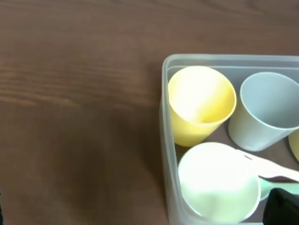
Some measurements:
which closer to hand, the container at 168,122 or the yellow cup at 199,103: the container
